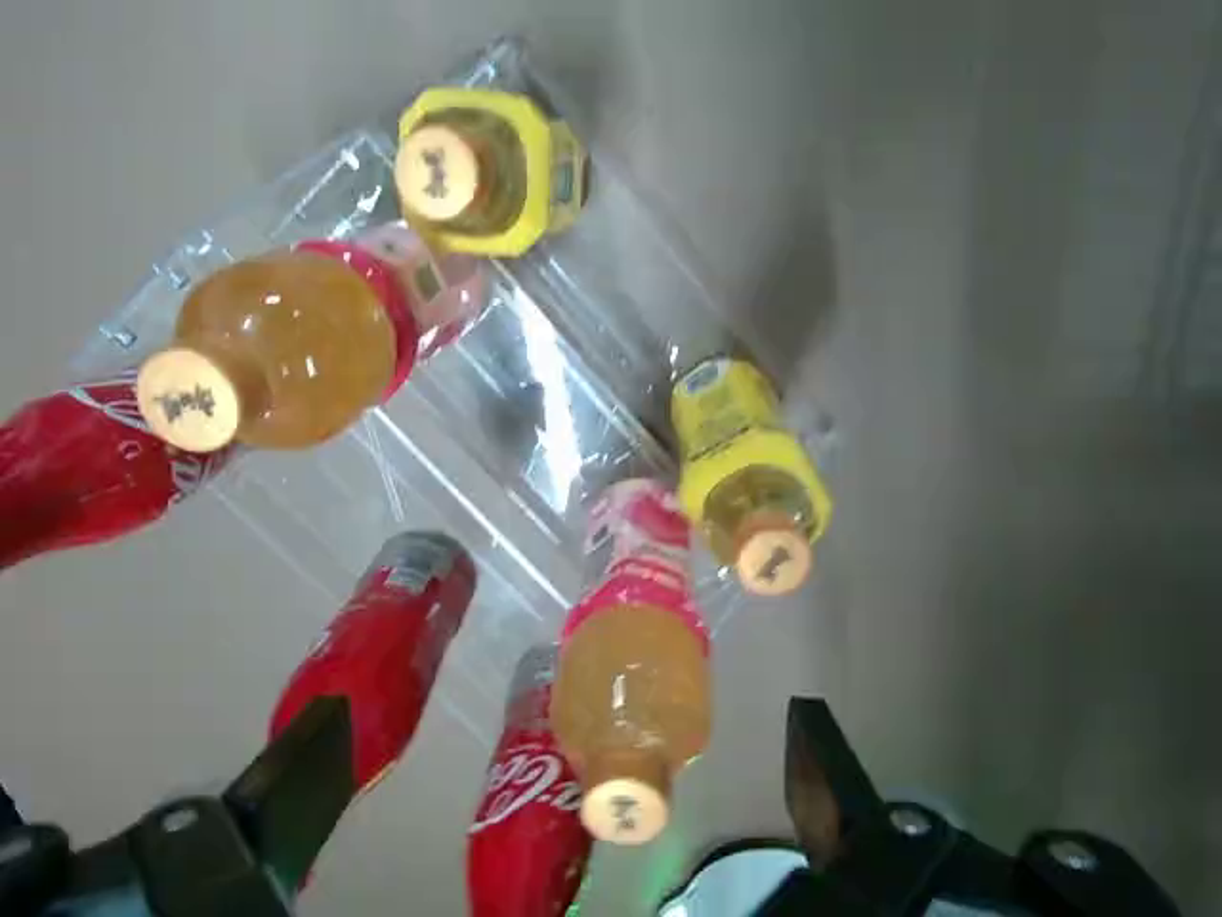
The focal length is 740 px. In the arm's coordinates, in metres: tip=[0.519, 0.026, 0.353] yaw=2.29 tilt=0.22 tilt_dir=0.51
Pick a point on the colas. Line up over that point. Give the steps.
Colas: at (384, 652)
Going straight down, the gripper lands at: (635, 366)
Offset right in the image ~ -0.090 m
Offset up in the image ~ -0.065 m
Image right, in the arm's axes = (cos(yaw), sin(yaw)) = (cos(2.29), sin(2.29)) = (-0.659, 0.752)
Image up, in the arm's axes = (-sin(yaw), cos(yaw)) = (-0.752, -0.659)
Move = offset right * image right + offset up * image up = -0.090 * (-0.659, 0.752) + (-0.065) * (-0.752, -0.659) = (0.108, -0.025) m
Target = tip + move = (0.519, 0.026) + (0.108, -0.025) = (0.627, 0.001) m
Distance to move = sqrt(0.108**2 + (-0.025)**2) = 0.111 m
Lined up to begin with (within 0.02 m)? 0.111 >= 0.02, so no
